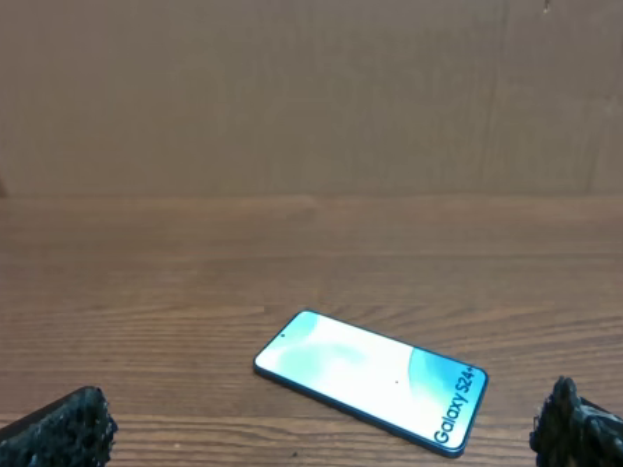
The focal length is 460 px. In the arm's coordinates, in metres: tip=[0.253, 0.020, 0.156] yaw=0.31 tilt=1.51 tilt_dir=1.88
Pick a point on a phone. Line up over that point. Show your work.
Phone: at (373, 381)
Going straight down, the gripper lands: below the image
Offset right in the image ≈ 0.027 m
Offset up in the image ≈ 0.164 m
Image right, in the arm's axes = (cos(yaw), sin(yaw)) = (cos(0.31), sin(0.31)) = (0.952, 0.305)
Image up, in the arm's axes = (-sin(yaw), cos(yaw)) = (-0.305, 0.952)
Move = offset right * image right + offset up * image up = 0.027 * (0.952, 0.305) + 0.164 * (-0.305, 0.952) = (-0.024, 0.164) m
New position = tip + move = (0.253, 0.020) + (-0.024, 0.164) = (0.229, 0.184) m
Distance to move = sqrt((-0.024)^2 + 0.164^2) = 0.166 m
Lined up already (within 0.02 m)? 0.166 >= 0.02, so no
